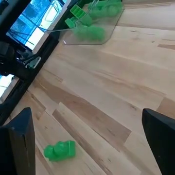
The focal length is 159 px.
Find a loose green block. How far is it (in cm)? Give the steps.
Pixel: (60, 150)
Edge pixels: (43, 154), (75, 147)
Size in the image = √((75 − 43)² + (154 − 147)²) = 33 px
Real size ≈ 6.9 cm
Depth = focal length × real size / size in the image = 159 × 6.9 / 33 = 33.2 cm
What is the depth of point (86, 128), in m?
0.350
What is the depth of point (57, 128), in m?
0.407
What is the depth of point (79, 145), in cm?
34.3
